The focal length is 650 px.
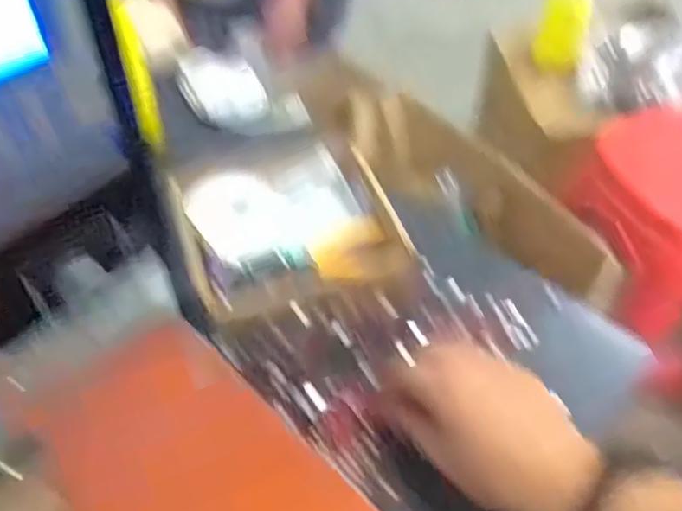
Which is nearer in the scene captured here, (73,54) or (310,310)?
(73,54)

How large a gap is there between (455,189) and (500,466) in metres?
0.790

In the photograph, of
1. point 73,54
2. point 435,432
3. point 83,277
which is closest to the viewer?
point 73,54

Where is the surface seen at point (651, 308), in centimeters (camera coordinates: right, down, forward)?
(48.9, 8.4, 105.7)

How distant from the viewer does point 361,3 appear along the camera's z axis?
2.359 metres

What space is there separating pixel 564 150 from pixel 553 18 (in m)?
0.279

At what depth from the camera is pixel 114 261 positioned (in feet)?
1.231

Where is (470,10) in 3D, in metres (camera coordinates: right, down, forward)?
(0.340, -0.647, 1.755)

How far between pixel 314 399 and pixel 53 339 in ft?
0.625

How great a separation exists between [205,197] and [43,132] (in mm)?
249

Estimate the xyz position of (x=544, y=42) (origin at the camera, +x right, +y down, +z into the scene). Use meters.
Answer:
(0.385, -0.404, 1.270)

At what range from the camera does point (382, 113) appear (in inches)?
46.38

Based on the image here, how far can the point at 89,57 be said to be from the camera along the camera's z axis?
11.47 inches

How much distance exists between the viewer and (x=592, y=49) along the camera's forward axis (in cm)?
125.0

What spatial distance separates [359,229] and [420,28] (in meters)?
1.530

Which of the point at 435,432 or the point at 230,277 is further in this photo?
the point at 230,277

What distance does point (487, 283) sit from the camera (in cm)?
111.0

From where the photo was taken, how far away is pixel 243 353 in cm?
48.4

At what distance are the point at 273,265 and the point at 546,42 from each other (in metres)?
0.956

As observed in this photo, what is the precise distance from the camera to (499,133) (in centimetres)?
133.6

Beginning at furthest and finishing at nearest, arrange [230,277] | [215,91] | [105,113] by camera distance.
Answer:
[215,91] > [230,277] > [105,113]

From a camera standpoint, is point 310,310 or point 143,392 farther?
point 310,310

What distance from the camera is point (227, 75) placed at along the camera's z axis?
0.686 metres
